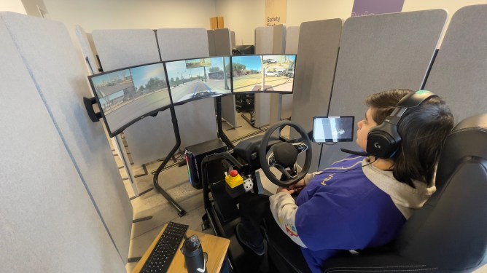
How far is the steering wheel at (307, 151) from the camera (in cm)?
99.5
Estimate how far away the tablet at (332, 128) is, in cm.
119.3
